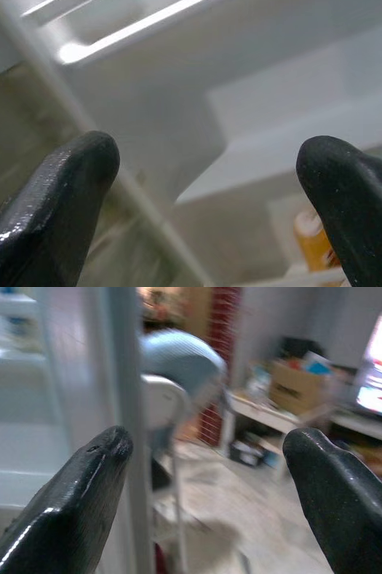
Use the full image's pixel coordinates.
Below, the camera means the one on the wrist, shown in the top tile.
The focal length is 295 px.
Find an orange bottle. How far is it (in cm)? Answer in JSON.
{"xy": [313, 237], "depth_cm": 43.2}
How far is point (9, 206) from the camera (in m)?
0.06
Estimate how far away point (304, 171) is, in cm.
9.7
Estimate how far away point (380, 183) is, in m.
0.07
